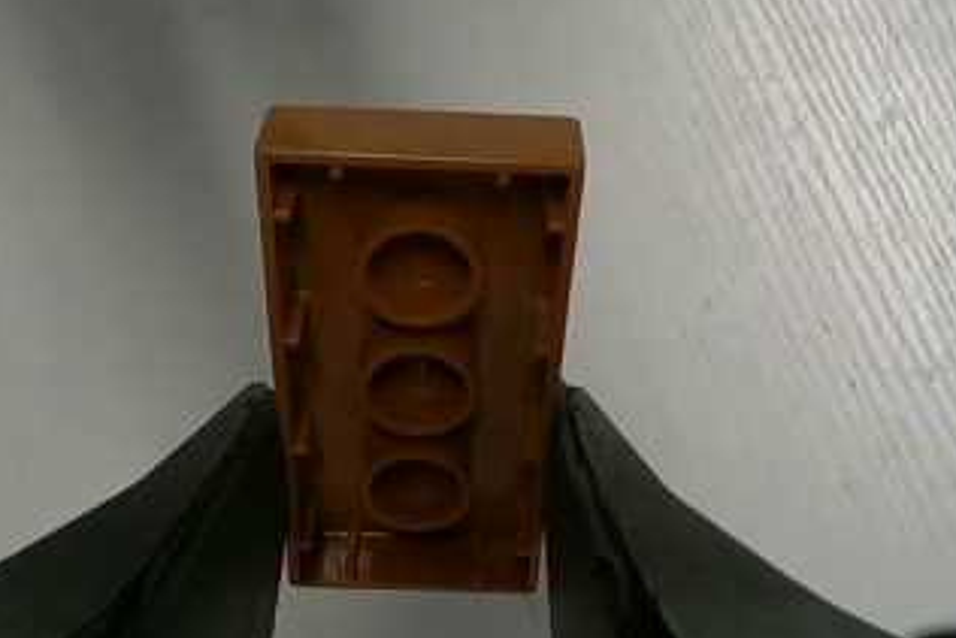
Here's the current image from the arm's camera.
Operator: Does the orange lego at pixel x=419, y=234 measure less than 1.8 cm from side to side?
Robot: no
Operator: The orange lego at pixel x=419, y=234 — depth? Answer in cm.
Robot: The estimated depth of the orange lego at pixel x=419, y=234 from the camera is 12.4 cm.
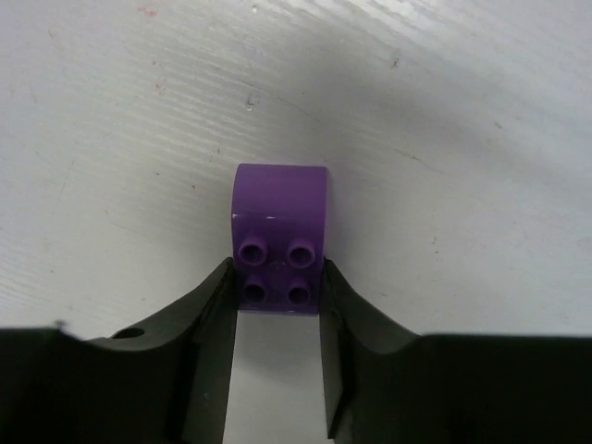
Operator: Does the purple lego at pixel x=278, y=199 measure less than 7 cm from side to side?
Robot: yes
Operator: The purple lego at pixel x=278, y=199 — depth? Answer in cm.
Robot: The estimated depth of the purple lego at pixel x=278, y=199 from the camera is 12.0 cm.
